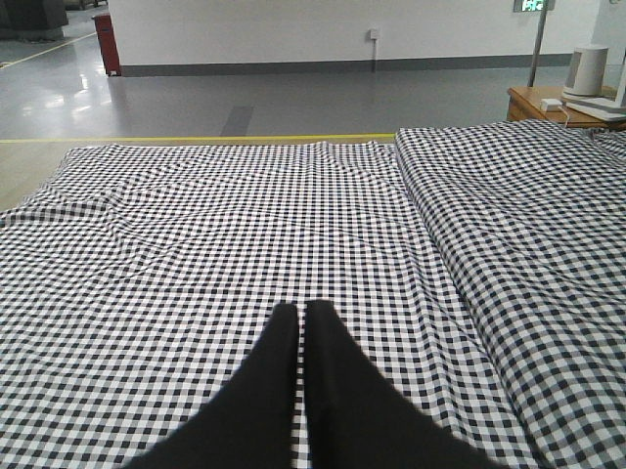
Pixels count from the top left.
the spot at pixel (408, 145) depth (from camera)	1.30 meters.
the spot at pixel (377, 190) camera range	1.19 meters.
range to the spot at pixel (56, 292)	0.87 meters.
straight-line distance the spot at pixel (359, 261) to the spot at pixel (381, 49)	3.62 meters.
